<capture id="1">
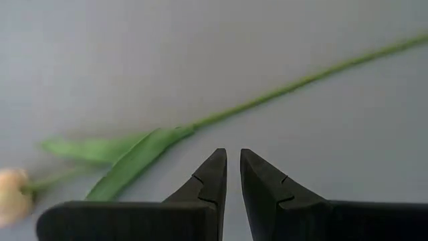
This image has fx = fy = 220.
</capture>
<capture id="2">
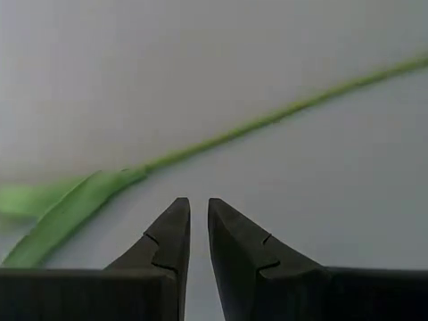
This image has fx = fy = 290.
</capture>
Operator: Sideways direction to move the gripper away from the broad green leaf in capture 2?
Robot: right
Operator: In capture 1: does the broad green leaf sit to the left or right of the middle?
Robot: left
